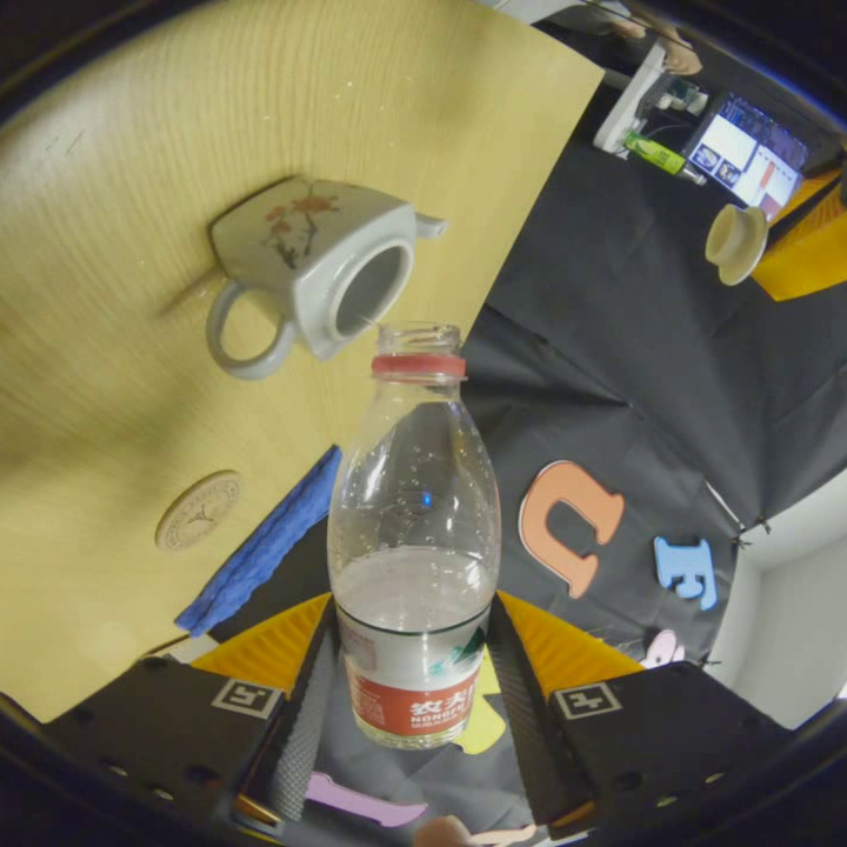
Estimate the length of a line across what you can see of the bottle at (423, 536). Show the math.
Physical size ≈ 5.6 cm
Endpoints: (328, 536), (500, 536)
Size in the image = 500 − 328 = 172 px
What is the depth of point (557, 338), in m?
0.964
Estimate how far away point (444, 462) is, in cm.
11.3
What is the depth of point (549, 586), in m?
0.700
